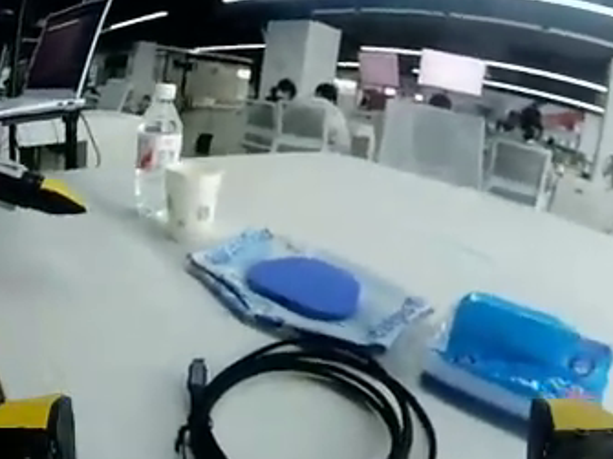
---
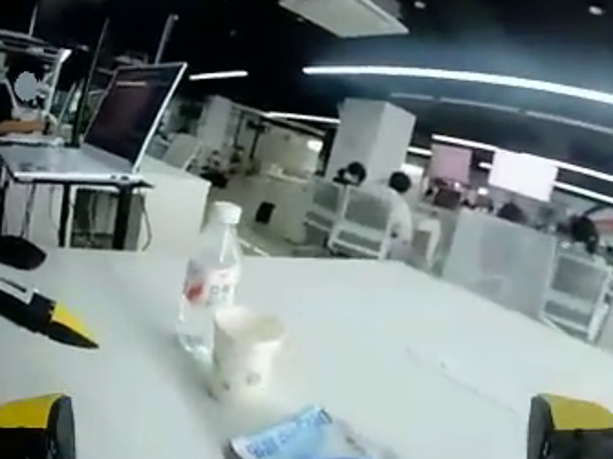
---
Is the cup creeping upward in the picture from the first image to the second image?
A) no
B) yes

A

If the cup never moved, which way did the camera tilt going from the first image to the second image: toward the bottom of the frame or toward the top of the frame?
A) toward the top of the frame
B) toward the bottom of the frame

A

